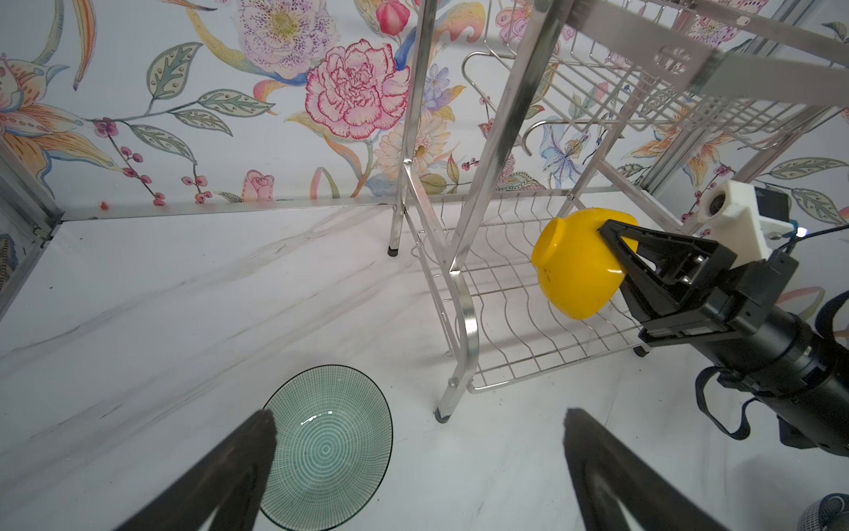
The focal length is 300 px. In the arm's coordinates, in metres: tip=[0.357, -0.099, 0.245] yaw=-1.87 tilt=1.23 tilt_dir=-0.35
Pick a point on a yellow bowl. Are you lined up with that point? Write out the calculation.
Yellow bowl: at (579, 270)
Spot straight below the gripper: (376, 516)
Offset right in the image ≈ 0.160 m
Offset up in the image ≈ 0.149 m
Image right, in the arm's axes = (cos(yaw), sin(yaw)) = (cos(-1.87), sin(-1.87)) = (-0.295, -0.956)
Image up, in the arm's axes = (-sin(yaw), cos(yaw)) = (0.956, -0.295)
Move = offset right × image right + offset up × image up = 0.160 × (-0.295, -0.956) + 0.149 × (0.956, -0.295) = (0.095, -0.197) m
Target = tip + move = (0.357, -0.099) + (0.095, -0.197) = (0.452, -0.296) m
Distance to move = √(0.095² + (-0.197)²) = 0.219 m
Lined up (within 0.02 m)? 0.219 ≥ 0.02, so no
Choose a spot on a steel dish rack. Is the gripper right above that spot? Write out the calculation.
Steel dish rack: at (685, 87)
Spot straight below the gripper: (376, 516)
Offset right in the image ≈ 0.081 m
Offset up in the image ≈ 0.080 m
Image right, in the arm's axes = (cos(yaw), sin(yaw)) = (cos(-1.87), sin(-1.87)) = (-0.295, -0.956)
Image up, in the arm's axes = (-sin(yaw), cos(yaw)) = (0.956, -0.295)
Move = offset right × image right + offset up × image up = 0.081 × (-0.295, -0.956) + 0.080 × (0.956, -0.295) = (0.053, -0.101) m
Target = tip + move = (0.357, -0.099) + (0.053, -0.101) = (0.410, -0.200) m
Distance to move = √(0.053² + (-0.101)²) = 0.114 m
Lined up (within 0.02 m)? 0.114 ≥ 0.02, so no
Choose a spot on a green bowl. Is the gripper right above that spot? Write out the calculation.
Green bowl: at (328, 408)
Spot straight below the gripper: (376, 516)
Offset right in the image ≈ -0.054 m
Offset up in the image ≈ 0.073 m
Image right, in the arm's axes = (cos(yaw), sin(yaw)) = (cos(-1.87), sin(-1.87)) = (-0.295, -0.956)
Image up, in the arm's axes = (-sin(yaw), cos(yaw)) = (0.956, -0.295)
Move = offset right × image right + offset up × image up = -0.054 × (-0.295, -0.956) + 0.073 × (0.956, -0.295) = (0.086, 0.030) m
Target = tip + move = (0.357, -0.099) + (0.086, 0.030) = (0.443, -0.069) m
Distance to move = √(0.086² + 0.030²) = 0.091 m
Lined up (within 0.02 m)? 0.091 ≥ 0.02, so no
